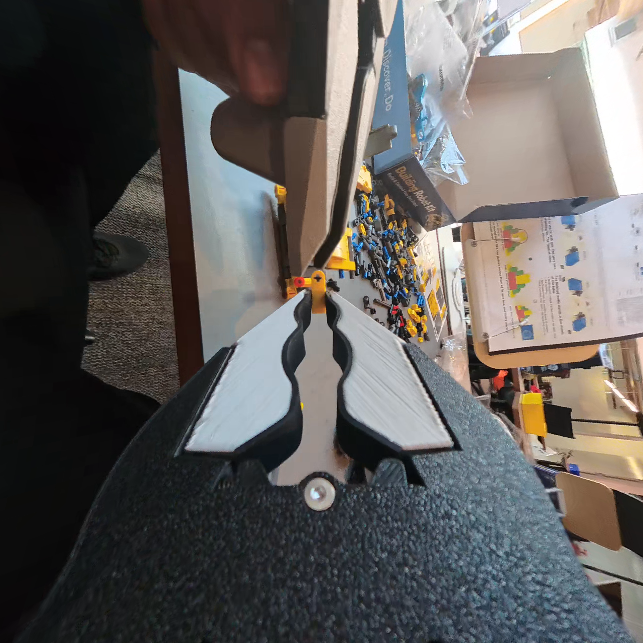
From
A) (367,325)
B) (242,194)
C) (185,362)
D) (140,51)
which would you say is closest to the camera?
(367,325)

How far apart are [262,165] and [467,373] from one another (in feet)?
2.370

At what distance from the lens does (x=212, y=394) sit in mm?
77

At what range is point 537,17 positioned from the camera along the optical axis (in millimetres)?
4438

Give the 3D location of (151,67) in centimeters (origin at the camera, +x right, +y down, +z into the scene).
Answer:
(-17.7, -26.4, 28.1)

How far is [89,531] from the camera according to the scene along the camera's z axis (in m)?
0.049

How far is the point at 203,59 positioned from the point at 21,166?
256 mm

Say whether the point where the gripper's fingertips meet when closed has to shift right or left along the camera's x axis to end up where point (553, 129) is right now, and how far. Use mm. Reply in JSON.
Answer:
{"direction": "right", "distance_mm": 458}

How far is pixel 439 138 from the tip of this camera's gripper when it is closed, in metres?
0.531

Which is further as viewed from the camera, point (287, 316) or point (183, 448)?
point (287, 316)

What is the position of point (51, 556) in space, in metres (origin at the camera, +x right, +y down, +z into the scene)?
(-0.167, 0.146, 0.167)

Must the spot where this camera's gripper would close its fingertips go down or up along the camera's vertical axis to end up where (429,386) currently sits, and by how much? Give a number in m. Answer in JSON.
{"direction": "down", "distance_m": 0.033}

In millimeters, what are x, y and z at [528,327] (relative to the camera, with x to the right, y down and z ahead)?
(428, 12, 558)

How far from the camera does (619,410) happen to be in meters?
4.474

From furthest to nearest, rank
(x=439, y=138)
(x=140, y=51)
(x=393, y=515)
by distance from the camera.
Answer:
1. (x=439, y=138)
2. (x=140, y=51)
3. (x=393, y=515)

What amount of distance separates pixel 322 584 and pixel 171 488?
3.5cm

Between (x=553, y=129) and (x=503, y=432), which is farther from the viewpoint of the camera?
(x=553, y=129)

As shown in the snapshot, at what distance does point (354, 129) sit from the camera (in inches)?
5.23

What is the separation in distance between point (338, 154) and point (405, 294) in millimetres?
320

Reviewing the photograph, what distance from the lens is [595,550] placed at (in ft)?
13.894

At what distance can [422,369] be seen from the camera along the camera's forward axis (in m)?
0.087

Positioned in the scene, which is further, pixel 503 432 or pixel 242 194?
pixel 242 194

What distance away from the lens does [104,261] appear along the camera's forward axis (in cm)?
60.3

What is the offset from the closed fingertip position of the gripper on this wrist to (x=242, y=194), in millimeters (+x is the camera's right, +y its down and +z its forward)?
(-56, -77, 41)

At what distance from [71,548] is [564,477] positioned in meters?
2.187

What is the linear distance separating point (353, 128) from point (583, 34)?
8.171 m

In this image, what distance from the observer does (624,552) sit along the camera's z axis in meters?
4.287
